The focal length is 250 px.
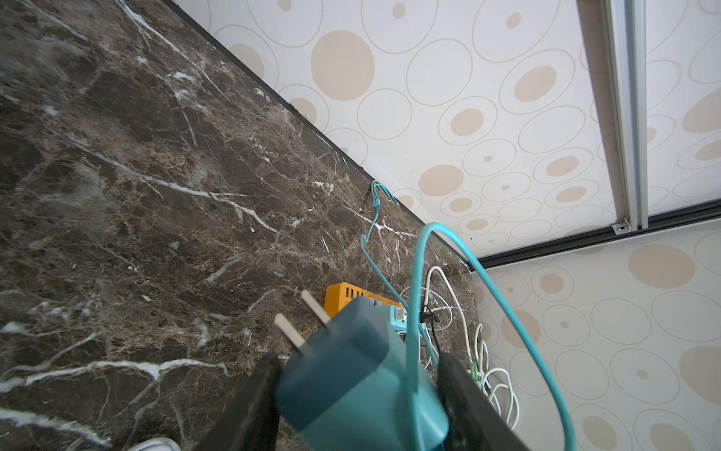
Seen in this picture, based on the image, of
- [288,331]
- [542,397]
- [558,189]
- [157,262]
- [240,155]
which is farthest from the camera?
[542,397]

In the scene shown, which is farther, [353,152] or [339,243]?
[353,152]

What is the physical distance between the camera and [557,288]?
74.1cm

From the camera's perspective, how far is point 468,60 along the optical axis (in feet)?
1.290

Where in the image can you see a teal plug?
[343,339]

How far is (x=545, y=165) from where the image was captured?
547mm

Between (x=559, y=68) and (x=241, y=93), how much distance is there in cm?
48.4

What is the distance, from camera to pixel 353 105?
1.533 feet

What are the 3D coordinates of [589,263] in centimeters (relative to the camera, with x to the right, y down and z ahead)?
(66.0, 10.1, 71.4)

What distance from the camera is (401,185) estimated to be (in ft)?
2.092

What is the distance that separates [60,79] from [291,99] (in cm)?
29.1

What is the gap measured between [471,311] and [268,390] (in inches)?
31.43

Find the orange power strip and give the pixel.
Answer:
(341, 297)

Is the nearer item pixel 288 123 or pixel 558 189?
pixel 288 123

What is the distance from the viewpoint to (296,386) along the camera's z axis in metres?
0.076

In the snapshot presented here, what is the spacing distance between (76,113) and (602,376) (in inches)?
40.62

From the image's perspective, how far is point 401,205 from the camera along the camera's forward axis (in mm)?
667

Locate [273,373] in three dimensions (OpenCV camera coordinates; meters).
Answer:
(-0.028, 0.046, 0.084)

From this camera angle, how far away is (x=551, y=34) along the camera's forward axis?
0.354m
